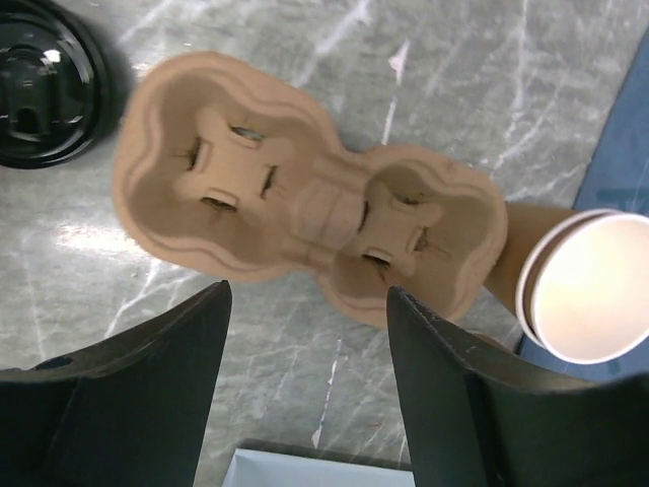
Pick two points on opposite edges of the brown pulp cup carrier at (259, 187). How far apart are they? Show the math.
Physical size ~ 21.4 cm
Opposite edges: (123, 124), (478, 289)
Size in the image = sqrt((478 - 123)**2 + (289 - 124)**2) = 391 px
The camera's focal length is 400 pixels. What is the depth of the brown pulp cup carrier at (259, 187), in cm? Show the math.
Depth = focal length * physical size / size in the image = 400 * 21.4 / 391 = 21.9 cm
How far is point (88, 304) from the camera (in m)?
0.275
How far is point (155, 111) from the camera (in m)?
0.185
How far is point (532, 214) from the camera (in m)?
0.248
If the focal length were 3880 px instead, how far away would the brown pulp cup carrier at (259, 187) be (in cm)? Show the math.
Depth = focal length * physical size / size in the image = 3880 * 21.4 / 391 = 212.4 cm
